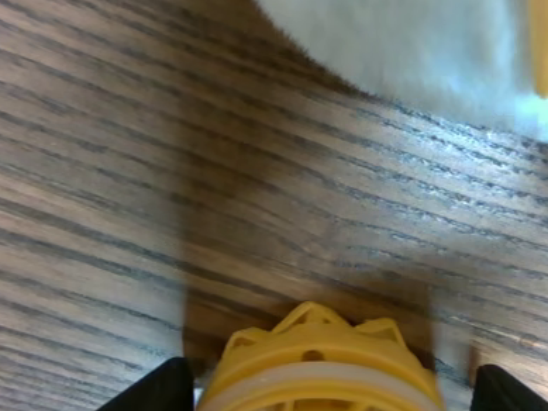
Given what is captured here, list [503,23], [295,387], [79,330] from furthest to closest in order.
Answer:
[79,330]
[295,387]
[503,23]

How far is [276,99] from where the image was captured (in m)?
0.082

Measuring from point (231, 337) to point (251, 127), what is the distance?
0.137 feet

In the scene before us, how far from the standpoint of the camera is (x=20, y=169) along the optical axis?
0.092m

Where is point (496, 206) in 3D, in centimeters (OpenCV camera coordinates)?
(4.2, 0.0, 8.2)

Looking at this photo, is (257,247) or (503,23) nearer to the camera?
(503,23)

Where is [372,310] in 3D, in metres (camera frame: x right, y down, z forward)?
(0.020, 0.022, 0.092)

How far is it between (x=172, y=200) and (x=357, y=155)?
3.6 centimetres

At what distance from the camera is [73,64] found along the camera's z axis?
0.278 feet

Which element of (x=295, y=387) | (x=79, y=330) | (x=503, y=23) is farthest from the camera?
(x=79, y=330)

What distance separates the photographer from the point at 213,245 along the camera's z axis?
0.301ft

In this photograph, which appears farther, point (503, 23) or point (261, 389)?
point (261, 389)

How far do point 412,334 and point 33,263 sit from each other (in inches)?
3.08

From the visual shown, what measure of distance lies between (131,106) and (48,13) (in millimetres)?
19

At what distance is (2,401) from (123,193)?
2.33 inches

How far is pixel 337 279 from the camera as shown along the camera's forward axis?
9.1cm

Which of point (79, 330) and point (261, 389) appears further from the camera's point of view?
point (79, 330)

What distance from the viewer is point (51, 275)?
98 millimetres

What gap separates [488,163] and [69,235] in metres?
0.081

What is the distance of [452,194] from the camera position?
83 millimetres

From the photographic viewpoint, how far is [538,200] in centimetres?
8.1

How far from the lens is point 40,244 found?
0.096m

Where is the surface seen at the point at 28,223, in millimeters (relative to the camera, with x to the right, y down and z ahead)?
(-47, 3, 95)
